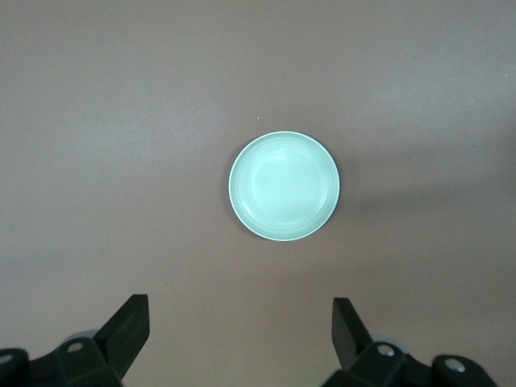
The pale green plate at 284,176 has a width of 183 mm.
